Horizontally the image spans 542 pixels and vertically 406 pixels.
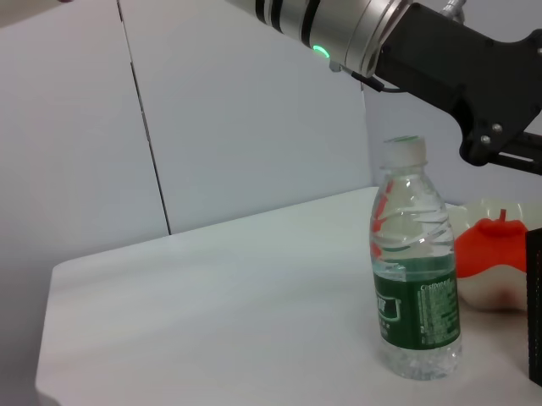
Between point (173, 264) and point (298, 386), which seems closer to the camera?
point (298, 386)

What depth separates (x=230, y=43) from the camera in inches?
34.28

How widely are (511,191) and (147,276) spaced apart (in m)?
0.506

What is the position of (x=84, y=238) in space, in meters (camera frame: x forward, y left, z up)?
(0.854, 0.319, -0.056)

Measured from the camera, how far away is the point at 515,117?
12.35 inches

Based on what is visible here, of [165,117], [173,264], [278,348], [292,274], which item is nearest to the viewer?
[278,348]

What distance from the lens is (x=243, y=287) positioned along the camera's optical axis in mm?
617

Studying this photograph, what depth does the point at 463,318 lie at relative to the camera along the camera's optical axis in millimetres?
468

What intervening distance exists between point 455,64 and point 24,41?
2.235ft

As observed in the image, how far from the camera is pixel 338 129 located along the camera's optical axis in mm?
965

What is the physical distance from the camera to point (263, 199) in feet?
3.104

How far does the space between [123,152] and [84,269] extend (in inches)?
7.88

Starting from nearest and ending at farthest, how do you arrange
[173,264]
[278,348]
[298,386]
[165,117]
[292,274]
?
[298,386] → [278,348] → [292,274] → [173,264] → [165,117]

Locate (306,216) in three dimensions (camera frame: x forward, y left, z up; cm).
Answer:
(87.4, -5.2, -2.2)

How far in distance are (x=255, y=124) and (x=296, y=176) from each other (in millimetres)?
126

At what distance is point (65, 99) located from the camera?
0.806m

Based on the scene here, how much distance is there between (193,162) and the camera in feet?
2.925

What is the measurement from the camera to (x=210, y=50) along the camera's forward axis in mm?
862

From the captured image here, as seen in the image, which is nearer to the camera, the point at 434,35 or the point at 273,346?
the point at 434,35

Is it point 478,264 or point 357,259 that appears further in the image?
point 357,259

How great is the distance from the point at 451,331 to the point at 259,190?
1.950ft

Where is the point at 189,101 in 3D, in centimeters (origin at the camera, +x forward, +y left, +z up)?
(86.9, 14.8, 17.4)

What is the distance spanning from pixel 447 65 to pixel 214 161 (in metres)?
0.619
